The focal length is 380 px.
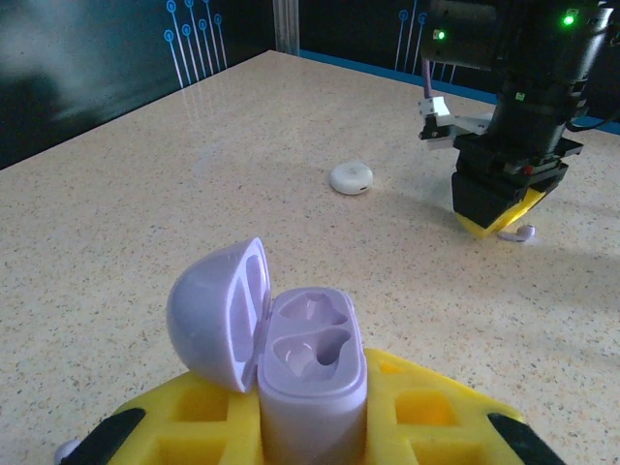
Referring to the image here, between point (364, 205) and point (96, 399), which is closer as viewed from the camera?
point (96, 399)

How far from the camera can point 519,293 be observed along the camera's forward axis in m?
0.33

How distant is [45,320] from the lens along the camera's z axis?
319mm

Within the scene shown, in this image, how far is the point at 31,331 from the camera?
310 millimetres

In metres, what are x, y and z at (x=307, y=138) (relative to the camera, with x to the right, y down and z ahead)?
(-0.003, -0.132, 0.531)

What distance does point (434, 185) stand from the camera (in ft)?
1.47

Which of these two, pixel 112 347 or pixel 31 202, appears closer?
pixel 112 347

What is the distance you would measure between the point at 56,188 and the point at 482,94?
66.7 cm

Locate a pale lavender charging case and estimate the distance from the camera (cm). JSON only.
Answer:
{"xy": [310, 378], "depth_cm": 6.8}

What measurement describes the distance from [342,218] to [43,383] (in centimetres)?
29.7

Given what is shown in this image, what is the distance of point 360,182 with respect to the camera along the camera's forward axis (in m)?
0.43

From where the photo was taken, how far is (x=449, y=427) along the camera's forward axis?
57mm

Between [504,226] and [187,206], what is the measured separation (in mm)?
335

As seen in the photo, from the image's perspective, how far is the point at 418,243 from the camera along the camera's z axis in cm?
37.8

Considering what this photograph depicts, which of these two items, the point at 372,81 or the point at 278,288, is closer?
the point at 278,288

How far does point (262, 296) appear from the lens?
0.09 m

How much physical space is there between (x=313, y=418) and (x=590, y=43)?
12.69 inches

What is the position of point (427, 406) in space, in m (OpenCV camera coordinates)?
(0.021, 0.031, 0.066)
